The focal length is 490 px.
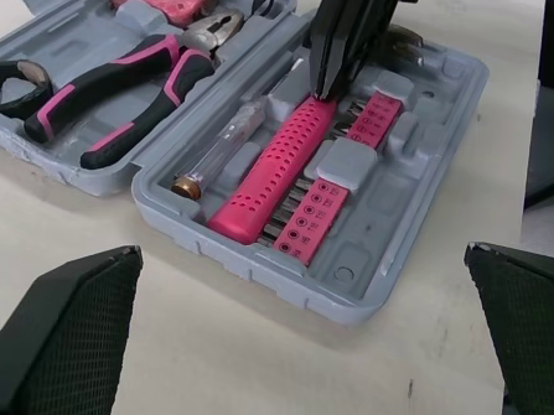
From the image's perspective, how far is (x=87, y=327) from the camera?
7.3cm

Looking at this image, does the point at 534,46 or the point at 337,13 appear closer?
the point at 337,13

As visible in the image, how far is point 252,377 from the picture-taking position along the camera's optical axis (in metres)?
0.173

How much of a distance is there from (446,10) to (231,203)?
25.7 cm

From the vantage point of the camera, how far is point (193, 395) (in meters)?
0.168

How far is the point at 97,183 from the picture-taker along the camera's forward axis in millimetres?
212

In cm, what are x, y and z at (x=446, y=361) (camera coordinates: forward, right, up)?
(18.4, 6.4, -5.8)

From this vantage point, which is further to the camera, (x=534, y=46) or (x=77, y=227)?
(x=534, y=46)

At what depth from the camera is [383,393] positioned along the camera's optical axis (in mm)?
174

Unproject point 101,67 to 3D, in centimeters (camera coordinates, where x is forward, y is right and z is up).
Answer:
(25.3, -9.2, 7.2)

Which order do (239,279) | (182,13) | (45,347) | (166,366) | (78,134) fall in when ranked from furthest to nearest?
(182,13) → (78,134) → (239,279) → (166,366) → (45,347)

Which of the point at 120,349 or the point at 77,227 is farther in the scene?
the point at 77,227

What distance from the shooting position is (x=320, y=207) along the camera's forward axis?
0.210 meters

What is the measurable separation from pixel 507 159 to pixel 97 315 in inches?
9.53

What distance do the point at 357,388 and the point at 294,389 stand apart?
23 millimetres

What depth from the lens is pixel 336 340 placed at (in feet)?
0.604

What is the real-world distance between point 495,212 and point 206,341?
0.150 meters

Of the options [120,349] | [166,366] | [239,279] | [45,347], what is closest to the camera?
[45,347]

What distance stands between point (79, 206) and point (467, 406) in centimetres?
17.7

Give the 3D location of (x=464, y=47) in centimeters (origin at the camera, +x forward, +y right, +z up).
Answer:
(33.0, 12.4, 10.6)

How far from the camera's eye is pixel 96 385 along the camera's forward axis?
76 millimetres

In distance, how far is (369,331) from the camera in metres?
0.188
